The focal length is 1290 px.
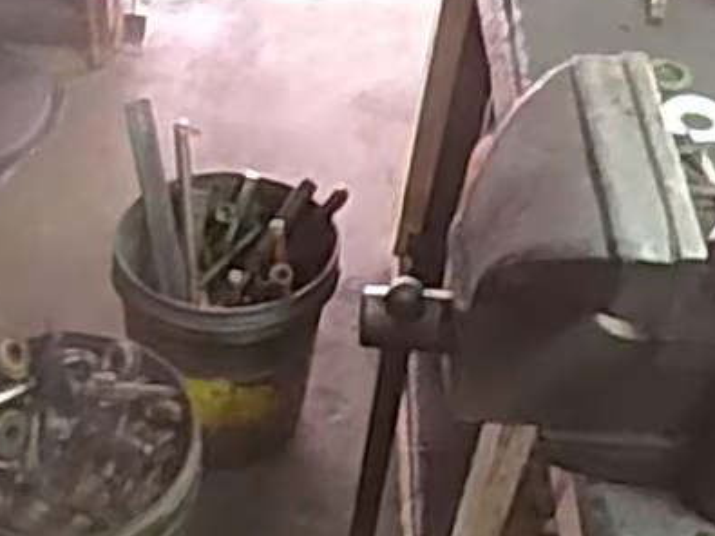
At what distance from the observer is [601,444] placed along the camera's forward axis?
923 mm

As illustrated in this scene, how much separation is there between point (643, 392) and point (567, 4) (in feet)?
2.186

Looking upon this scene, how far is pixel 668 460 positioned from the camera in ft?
3.063

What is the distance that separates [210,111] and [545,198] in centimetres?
175.8

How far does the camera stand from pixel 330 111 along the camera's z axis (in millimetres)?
2586

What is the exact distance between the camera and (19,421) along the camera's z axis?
151.1cm

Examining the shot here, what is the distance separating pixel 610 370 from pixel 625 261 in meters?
0.149

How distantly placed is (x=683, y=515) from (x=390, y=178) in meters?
1.515

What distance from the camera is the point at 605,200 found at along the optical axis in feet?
2.454

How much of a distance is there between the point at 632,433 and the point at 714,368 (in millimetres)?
79

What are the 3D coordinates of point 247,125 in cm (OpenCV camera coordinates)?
(-21.4, -27.6, 248.9)

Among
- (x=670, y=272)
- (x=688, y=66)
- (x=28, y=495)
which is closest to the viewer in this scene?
(x=670, y=272)

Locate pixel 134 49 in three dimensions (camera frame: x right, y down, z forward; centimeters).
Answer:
(-46.1, -45.1, 264.0)

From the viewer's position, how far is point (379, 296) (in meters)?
0.884

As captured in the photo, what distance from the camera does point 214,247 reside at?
1.914 metres

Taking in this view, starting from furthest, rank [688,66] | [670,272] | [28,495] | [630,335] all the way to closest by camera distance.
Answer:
[28,495], [688,66], [630,335], [670,272]

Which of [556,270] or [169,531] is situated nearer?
[556,270]

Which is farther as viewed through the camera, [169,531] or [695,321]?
[169,531]

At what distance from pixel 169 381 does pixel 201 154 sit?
34.75 inches

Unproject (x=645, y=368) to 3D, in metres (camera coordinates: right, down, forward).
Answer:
(0.189, 0.065, 0.861)

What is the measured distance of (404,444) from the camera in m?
1.856

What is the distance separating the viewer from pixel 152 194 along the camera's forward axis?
1.821 meters
